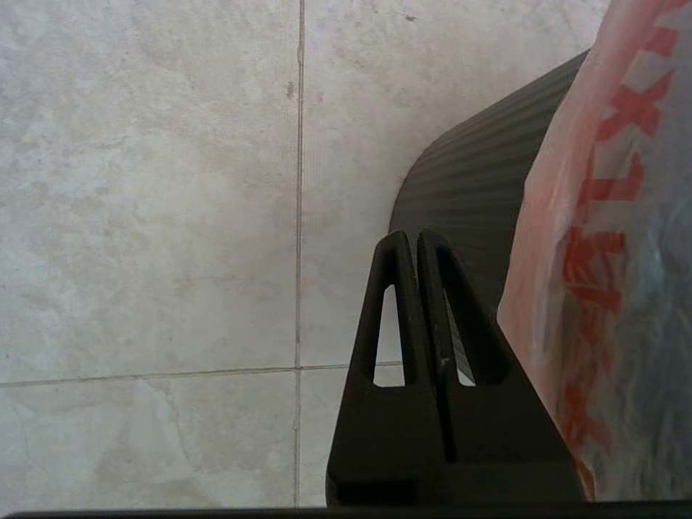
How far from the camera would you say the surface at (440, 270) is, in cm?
10.5 cm
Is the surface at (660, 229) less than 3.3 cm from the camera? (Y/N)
N
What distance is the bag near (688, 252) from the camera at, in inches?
2.7 in
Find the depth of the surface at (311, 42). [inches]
12.8 in
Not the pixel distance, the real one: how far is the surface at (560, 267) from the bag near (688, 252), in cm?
2.3 cm
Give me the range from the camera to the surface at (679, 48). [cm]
7.4 cm
